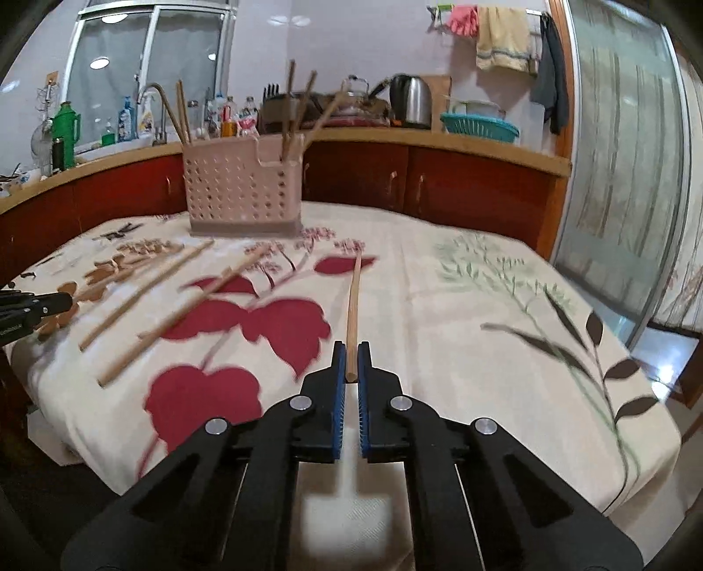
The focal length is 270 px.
Looking at the spot at x=562, y=409 and the spot at x=145, y=164, the camera sits closer to the spot at x=562, y=409.
The estimated depth of the spot at x=447, y=410 from the camera is 13.9 cm.
Between the spot at x=504, y=367 and the spot at x=348, y=152, the one more in the foreground is the spot at x=504, y=367.
Of the spot at x=271, y=131 and the spot at x=237, y=222, the camera is farther from the spot at x=271, y=131.
The segment joining the spot at x=237, y=222 and the spot at x=145, y=164 has a length of 71.3 cm.
